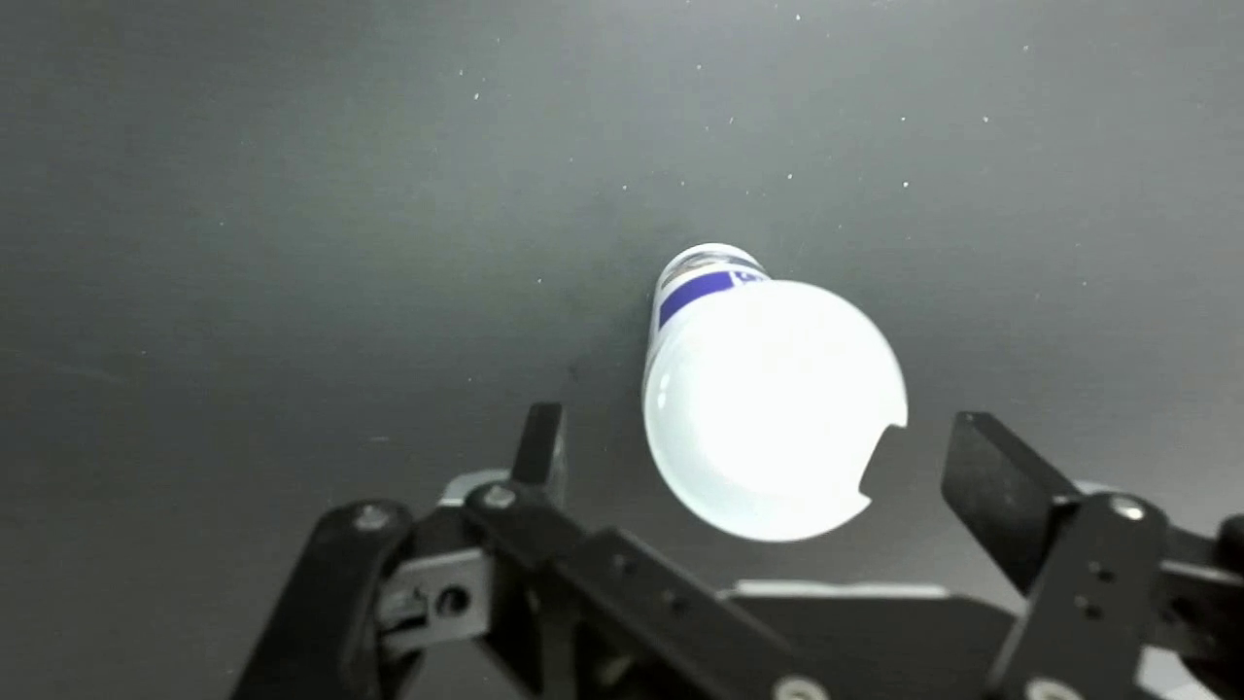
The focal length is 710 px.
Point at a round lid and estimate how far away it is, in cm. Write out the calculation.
Location: (777, 408)
Opposite edges: (702, 519), (814, 286)
Size in pixels = sqrt((814 - 702)^2 + (519 - 286)^2) = 259 px
Actual size: about 7.6 cm
Depth = focal length * actual size / size in pixels = 710 * 7.6 / 259 = 20.8 cm
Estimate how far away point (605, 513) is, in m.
0.409
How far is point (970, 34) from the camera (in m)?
0.332
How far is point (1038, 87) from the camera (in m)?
0.336
